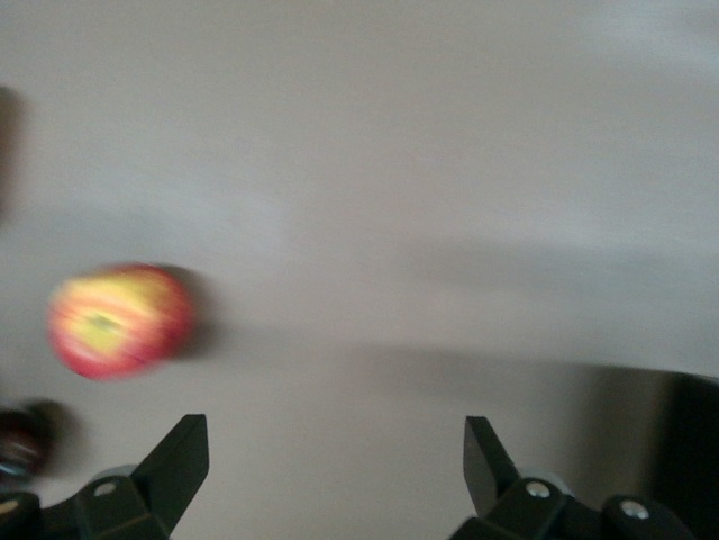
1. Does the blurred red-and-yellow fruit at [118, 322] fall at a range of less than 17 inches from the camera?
Yep.
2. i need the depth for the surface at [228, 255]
About 12 inches.
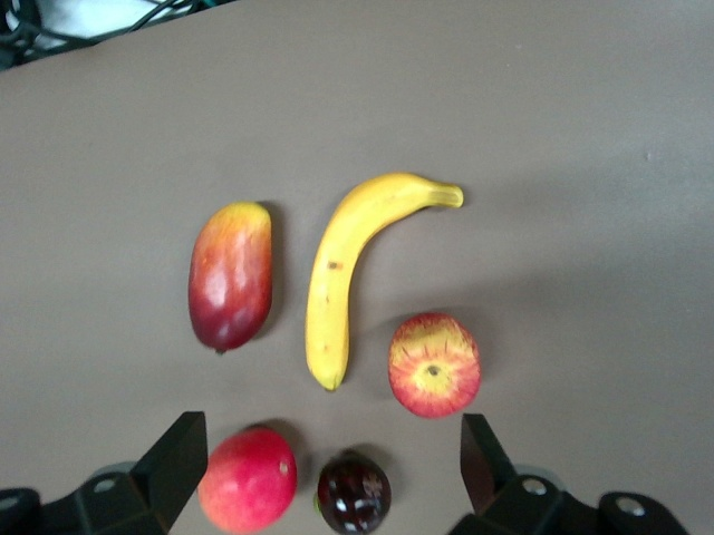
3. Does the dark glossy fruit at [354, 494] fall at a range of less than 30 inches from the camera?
Yep.
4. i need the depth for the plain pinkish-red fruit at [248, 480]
About 13 inches.
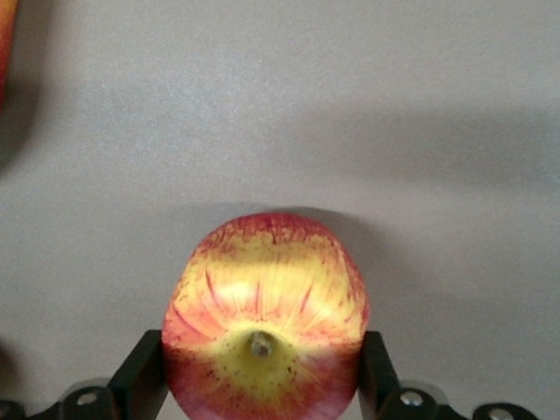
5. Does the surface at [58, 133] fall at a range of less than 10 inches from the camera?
Yep.
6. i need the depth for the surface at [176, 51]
About 8 inches.
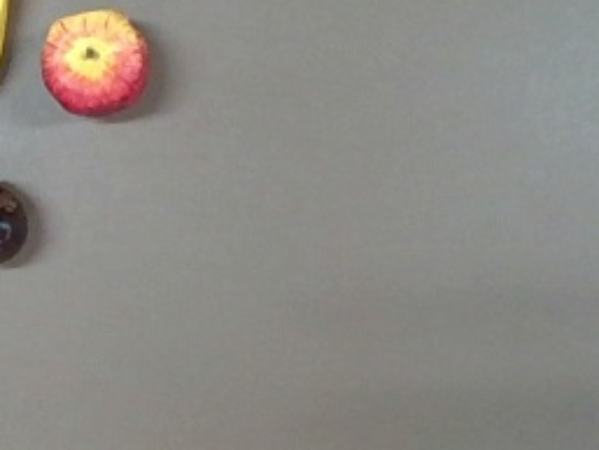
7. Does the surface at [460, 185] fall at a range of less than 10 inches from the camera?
Nope.
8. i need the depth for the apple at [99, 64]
About 22 inches.
